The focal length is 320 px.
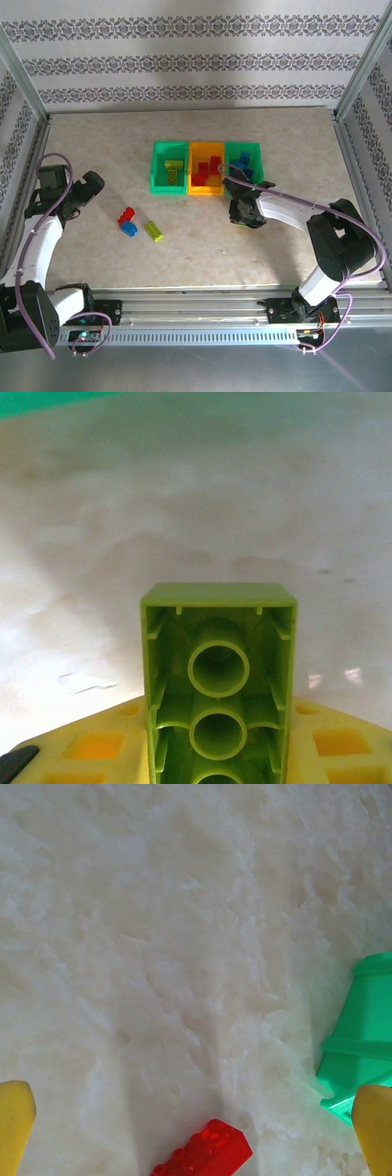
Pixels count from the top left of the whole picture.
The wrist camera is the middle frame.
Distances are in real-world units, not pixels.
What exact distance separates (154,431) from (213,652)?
66 mm

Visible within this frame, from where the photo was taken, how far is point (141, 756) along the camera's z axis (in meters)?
0.070

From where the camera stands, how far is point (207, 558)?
3.93 inches

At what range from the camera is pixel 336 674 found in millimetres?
103

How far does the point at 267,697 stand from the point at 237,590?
2.9 cm

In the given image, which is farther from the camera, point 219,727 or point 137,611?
point 137,611

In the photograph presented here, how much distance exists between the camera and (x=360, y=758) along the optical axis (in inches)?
2.30

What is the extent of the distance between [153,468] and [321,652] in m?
0.078

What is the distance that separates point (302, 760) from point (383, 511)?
74 mm

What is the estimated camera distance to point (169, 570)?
0.101 metres

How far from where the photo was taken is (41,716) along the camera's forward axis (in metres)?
0.115

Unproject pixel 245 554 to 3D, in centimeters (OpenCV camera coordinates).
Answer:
(1.5, -1.0, 9.9)

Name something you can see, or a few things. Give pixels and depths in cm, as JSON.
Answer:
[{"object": "yellow-green brick", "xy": [218, 670], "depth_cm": 8.2}]

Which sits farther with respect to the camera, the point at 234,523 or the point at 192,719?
the point at 234,523

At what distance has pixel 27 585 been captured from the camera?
0.106 m

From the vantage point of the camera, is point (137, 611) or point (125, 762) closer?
point (125, 762)

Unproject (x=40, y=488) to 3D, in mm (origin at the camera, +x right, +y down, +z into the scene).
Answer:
(-47, -30, 100)

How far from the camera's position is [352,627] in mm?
100
